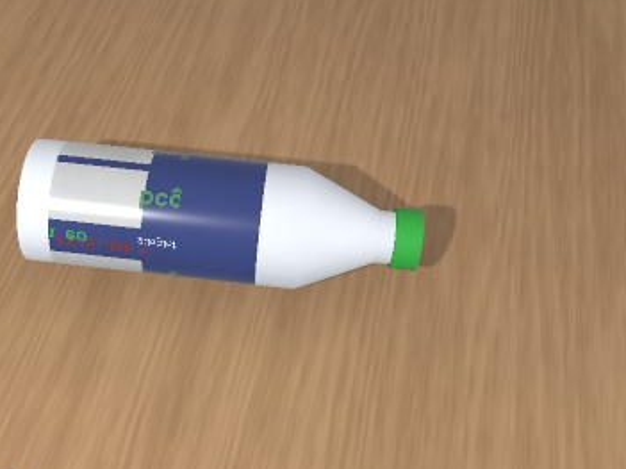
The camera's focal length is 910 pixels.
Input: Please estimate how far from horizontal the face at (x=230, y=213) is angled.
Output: About 35 degrees.
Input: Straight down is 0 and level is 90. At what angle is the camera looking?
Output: About 41 degrees.
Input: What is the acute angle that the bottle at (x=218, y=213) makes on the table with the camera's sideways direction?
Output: About 4 degrees.
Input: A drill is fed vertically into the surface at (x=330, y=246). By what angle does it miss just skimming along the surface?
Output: About 27 degrees.
